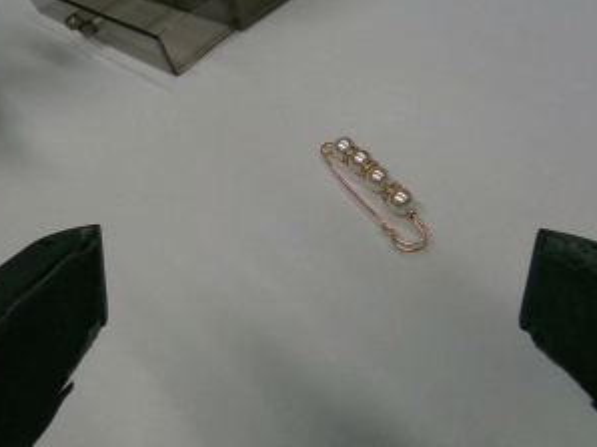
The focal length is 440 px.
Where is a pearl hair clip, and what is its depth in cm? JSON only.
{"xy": [341, 151], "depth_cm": 21.6}
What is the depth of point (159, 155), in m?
0.253
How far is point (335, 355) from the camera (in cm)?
15.8
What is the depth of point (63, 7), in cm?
37.5
